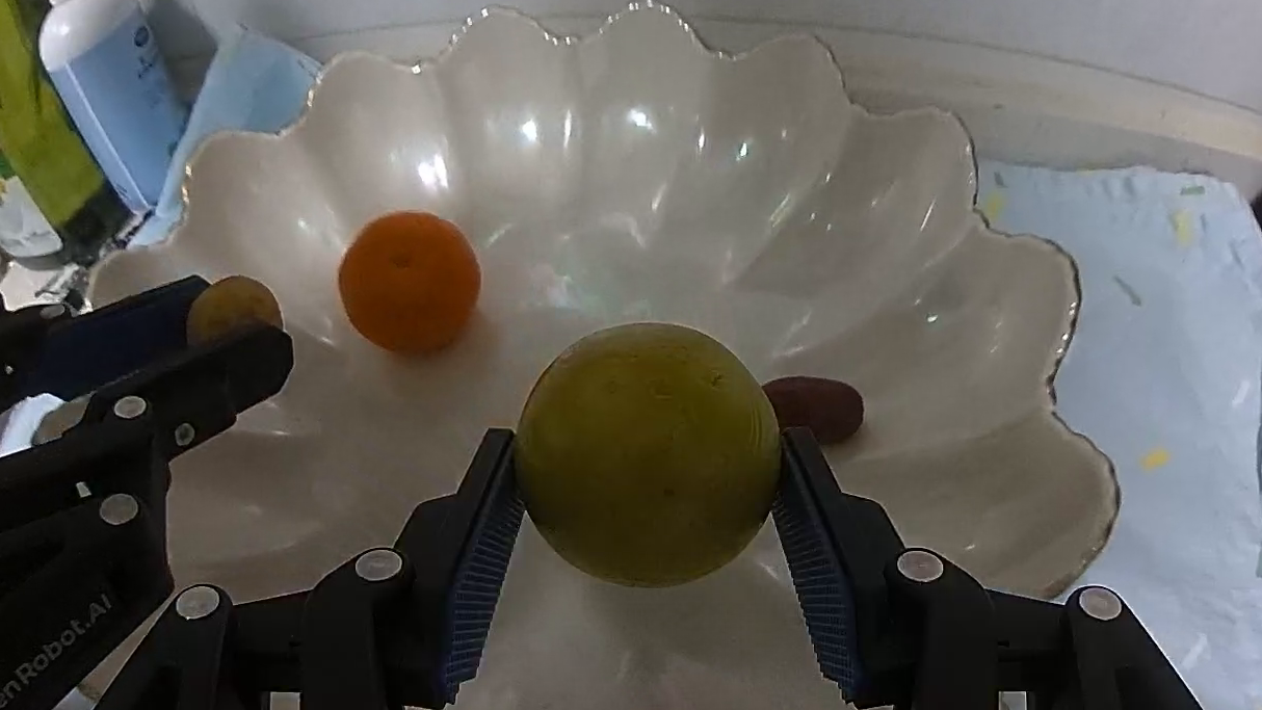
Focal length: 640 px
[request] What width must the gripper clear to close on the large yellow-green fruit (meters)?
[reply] 0.04m
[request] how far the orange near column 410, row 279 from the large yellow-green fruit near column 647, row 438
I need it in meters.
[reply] 0.12m
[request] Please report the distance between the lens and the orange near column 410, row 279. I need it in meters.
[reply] 0.19m
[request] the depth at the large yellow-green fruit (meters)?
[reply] 0.09m
